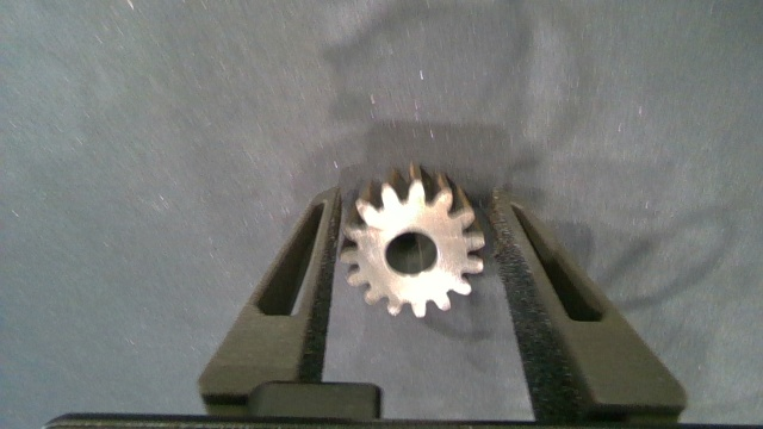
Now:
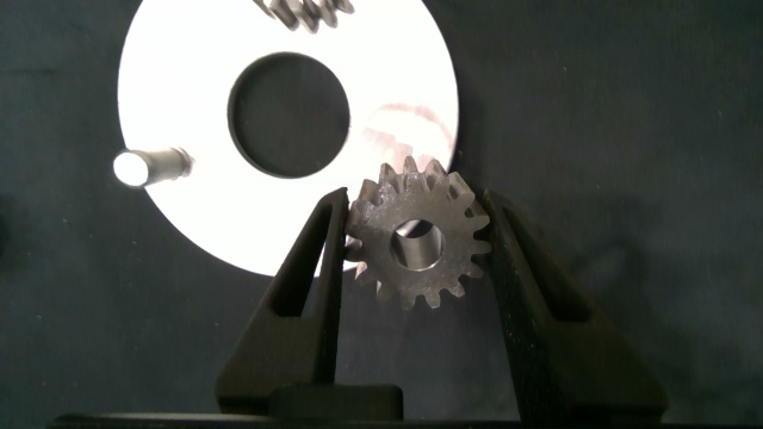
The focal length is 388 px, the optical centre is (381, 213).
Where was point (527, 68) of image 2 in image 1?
out of view
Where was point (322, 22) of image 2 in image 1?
out of view
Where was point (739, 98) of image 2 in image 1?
out of view
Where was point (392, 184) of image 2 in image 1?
moved
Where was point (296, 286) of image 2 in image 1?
on the gripper
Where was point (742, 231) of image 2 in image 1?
out of view
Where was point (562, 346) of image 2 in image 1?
on the gripper
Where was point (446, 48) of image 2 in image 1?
out of view
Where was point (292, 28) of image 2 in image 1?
out of view
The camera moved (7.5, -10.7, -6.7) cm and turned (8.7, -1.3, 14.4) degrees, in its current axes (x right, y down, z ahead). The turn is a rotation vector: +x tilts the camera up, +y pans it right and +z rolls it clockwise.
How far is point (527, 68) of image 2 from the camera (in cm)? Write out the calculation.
Same point in image 1: out of view, so can't triangulate
Estimated depth ≈ 16.1 cm
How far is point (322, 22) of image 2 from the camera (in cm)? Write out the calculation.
Same point in image 1: out of view, so can't triangulate
Estimated depth ≈ 15.0 cm
